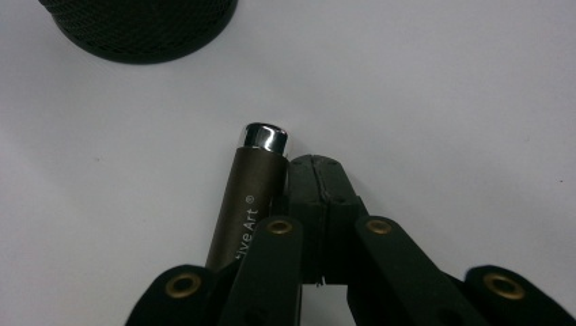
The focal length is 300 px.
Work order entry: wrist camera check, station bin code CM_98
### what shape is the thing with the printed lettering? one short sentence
It's a long, slim cylinder.

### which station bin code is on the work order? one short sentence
The station bin code is CM_98.

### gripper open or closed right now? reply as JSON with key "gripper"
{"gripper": "closed"}

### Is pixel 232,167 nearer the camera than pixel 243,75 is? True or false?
True.

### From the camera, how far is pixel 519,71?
Maybe 5.4 inches.

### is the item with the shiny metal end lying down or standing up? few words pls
lying down

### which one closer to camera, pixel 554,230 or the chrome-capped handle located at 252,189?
I'd say the chrome-capped handle located at 252,189.

